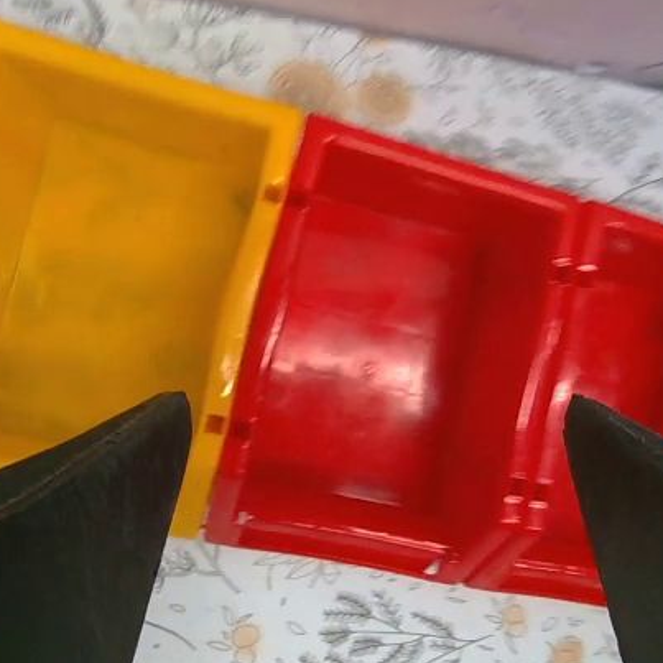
the red tray located at <390, 405> width across (inches) ... 4.8
the red tray located at <390, 405> range from camera (inches) ... 12.9
length of the red tray located at <390, 405> (inches) ... 7.0
